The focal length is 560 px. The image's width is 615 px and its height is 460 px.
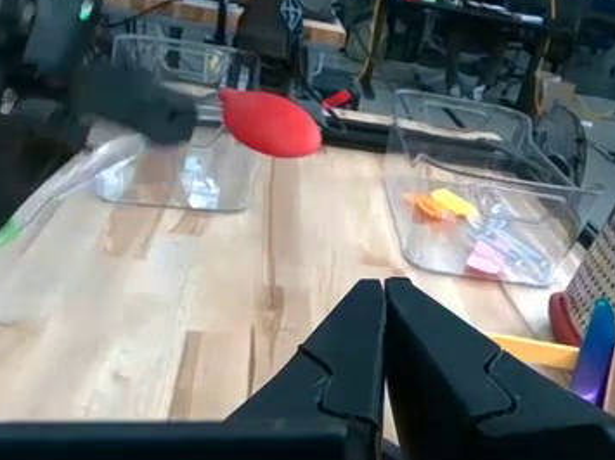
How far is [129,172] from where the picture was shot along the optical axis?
0.523m

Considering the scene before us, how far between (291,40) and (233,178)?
0.254m

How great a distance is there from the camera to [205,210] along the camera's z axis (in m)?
0.546

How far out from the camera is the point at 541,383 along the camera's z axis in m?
0.066

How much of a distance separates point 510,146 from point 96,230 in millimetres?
525

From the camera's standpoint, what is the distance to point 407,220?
0.518 metres

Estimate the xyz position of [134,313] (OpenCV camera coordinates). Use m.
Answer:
(-0.118, 0.057, 0.397)

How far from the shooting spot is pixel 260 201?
1.905 ft

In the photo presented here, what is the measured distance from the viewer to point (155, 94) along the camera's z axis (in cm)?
27.8

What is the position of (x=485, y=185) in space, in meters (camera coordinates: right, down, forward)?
(0.149, -0.037, 0.461)

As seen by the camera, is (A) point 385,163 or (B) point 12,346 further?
(A) point 385,163

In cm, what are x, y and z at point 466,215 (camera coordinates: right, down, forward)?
(13.7, -1.3, 47.7)

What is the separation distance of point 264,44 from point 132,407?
1.617 feet

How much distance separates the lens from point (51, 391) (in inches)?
12.89

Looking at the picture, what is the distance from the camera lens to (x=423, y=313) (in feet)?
0.286

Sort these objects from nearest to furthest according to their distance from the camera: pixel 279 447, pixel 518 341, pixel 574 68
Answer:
pixel 279 447
pixel 518 341
pixel 574 68

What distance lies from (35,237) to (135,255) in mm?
80

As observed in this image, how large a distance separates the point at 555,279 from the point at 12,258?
0.463 m

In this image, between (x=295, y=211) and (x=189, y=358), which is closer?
(x=189, y=358)

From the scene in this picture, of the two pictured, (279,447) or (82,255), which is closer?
(279,447)

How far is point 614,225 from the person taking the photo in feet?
1.309

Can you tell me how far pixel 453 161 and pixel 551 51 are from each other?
308.5 centimetres

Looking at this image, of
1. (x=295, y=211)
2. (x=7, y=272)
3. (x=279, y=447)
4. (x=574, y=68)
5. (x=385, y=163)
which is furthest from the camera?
(x=574, y=68)
